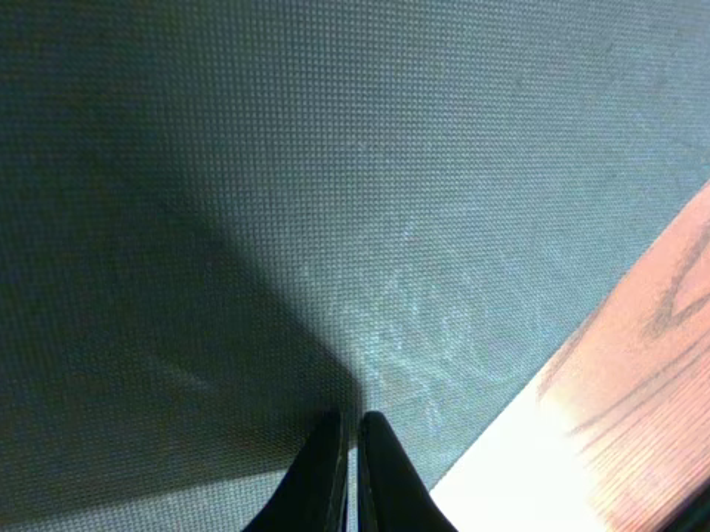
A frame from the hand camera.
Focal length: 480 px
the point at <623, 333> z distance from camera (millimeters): 245
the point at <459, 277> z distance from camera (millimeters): 174
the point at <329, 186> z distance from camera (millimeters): 139
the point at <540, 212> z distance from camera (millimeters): 185
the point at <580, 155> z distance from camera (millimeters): 188
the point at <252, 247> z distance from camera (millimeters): 129
